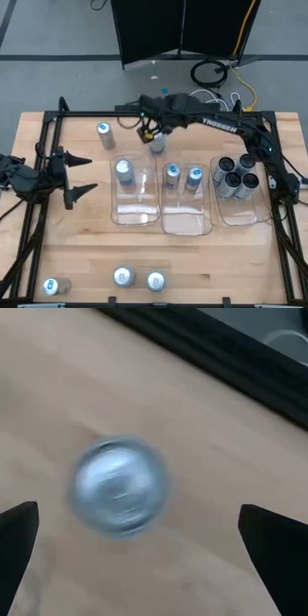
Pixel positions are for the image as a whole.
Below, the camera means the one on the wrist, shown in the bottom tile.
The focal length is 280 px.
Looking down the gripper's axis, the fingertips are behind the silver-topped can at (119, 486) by 5.1 centimeters.
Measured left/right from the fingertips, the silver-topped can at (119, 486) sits 0.9 centimeters to the left.
